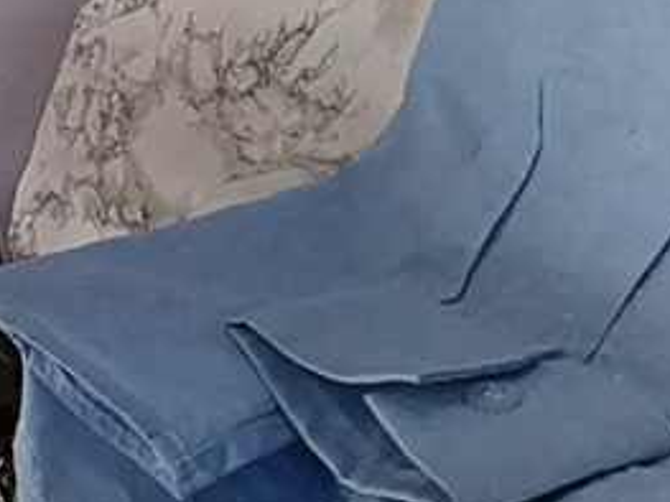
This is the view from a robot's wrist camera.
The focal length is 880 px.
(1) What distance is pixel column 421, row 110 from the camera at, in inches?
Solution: 12.0 inches
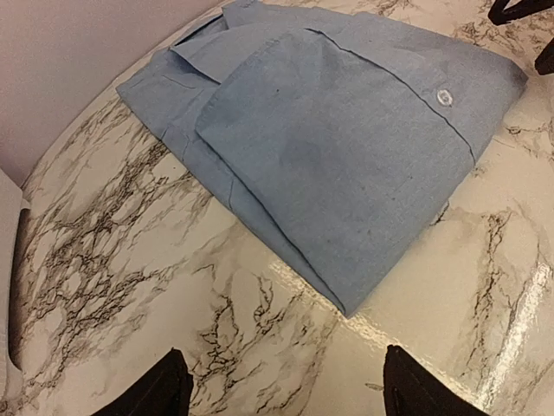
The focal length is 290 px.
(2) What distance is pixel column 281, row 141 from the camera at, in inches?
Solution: 8.3 inches
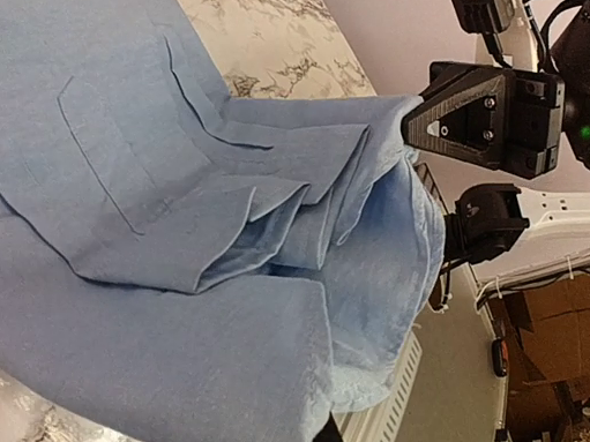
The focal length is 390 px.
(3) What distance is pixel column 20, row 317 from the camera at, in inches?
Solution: 5.2 inches
